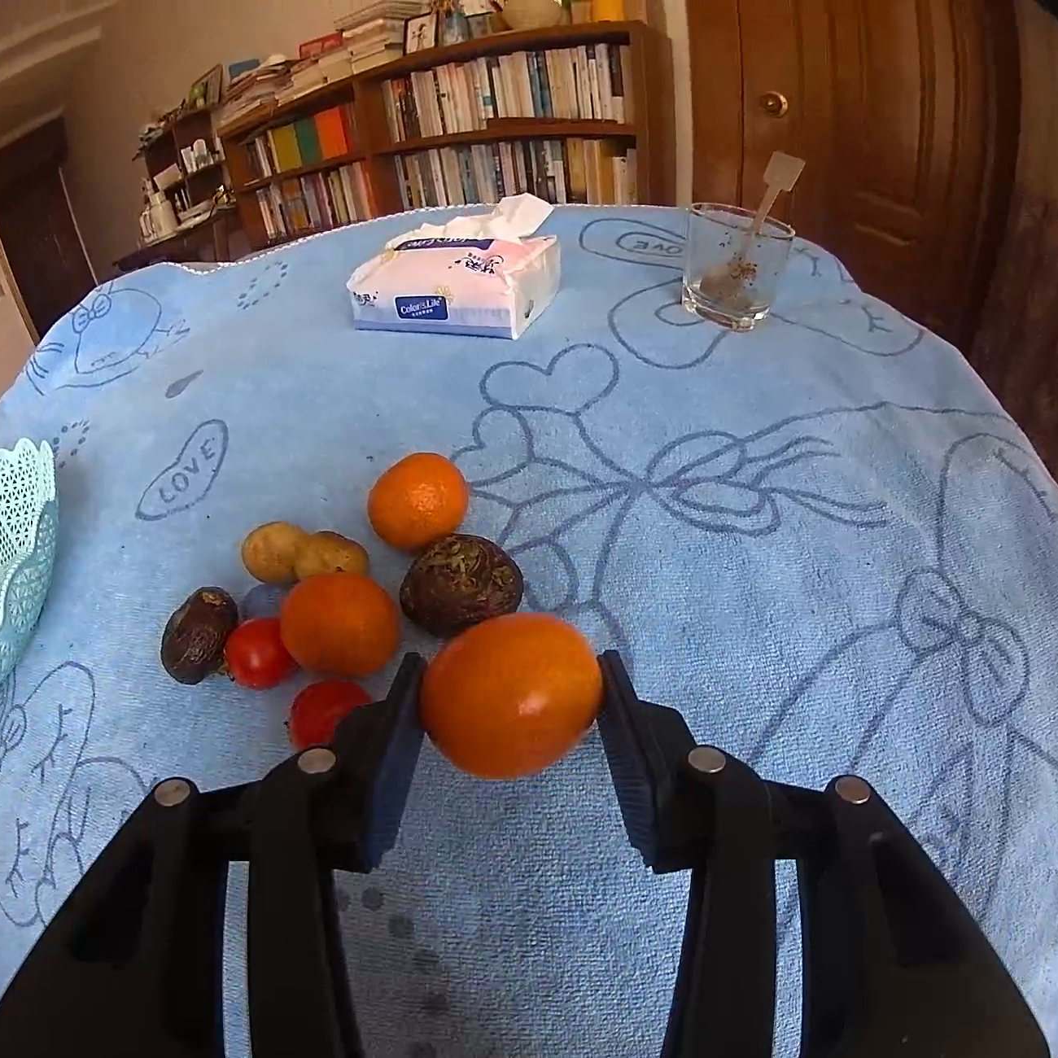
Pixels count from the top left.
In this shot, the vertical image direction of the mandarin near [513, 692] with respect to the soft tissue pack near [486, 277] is down.
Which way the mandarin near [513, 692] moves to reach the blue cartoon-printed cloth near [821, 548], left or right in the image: right.
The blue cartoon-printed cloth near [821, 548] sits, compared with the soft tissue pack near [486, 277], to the right in the photo.
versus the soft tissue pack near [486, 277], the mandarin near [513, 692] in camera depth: closer
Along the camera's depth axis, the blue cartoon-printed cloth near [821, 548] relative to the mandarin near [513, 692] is farther.
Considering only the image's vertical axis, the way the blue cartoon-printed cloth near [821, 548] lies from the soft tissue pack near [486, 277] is down.
